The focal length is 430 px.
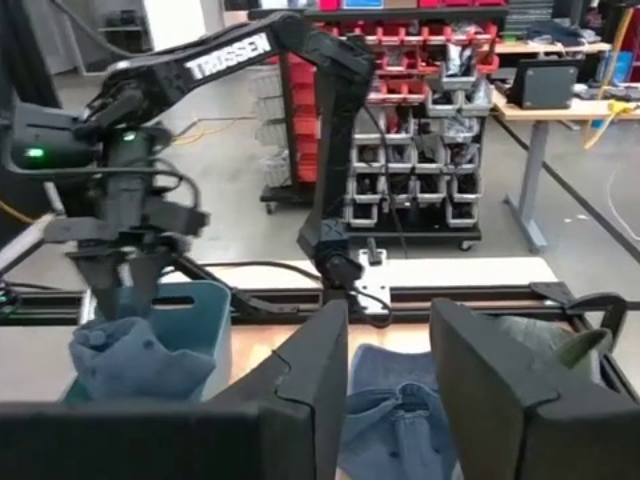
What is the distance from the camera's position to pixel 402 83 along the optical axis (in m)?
2.154

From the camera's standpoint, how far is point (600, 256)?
2296mm

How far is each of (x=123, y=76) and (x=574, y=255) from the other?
251.3 centimetres

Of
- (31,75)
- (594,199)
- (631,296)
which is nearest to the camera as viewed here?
(31,75)

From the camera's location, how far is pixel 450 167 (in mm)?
2253

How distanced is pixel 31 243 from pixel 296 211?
1658 millimetres

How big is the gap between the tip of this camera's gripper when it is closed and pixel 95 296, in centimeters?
41.5

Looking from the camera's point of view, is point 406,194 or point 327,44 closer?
point 327,44

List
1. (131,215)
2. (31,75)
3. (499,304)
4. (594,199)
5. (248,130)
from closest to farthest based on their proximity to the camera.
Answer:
(131,215) < (31,75) < (499,304) < (594,199) < (248,130)

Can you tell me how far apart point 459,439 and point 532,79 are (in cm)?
232.7

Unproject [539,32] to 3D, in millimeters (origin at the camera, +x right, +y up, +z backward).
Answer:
(2232, 2110, -4213)

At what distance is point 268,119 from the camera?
2866 millimetres

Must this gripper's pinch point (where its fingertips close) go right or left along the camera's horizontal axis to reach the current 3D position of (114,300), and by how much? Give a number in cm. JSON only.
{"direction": "left", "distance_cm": 22.6}

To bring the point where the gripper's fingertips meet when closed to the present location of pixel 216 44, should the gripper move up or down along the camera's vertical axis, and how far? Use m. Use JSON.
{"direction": "up", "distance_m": 0.229}

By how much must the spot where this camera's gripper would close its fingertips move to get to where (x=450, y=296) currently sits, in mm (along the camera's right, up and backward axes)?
(205, -77, -608)

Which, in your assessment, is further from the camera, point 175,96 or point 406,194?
point 406,194

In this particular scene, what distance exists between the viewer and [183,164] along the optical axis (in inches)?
151.93

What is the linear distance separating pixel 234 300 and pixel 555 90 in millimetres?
2037

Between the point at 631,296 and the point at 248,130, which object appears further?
the point at 248,130

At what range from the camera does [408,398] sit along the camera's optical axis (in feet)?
1.777

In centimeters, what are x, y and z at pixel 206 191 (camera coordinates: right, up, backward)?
(-85.5, 36.8, -329.8)

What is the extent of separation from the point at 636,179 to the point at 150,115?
146.31 inches

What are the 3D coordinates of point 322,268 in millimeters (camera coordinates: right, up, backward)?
(4, -43, -641)

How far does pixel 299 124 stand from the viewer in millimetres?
2706

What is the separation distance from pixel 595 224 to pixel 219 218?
242.7 cm

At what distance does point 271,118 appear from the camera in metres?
2.843

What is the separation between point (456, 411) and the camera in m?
0.084
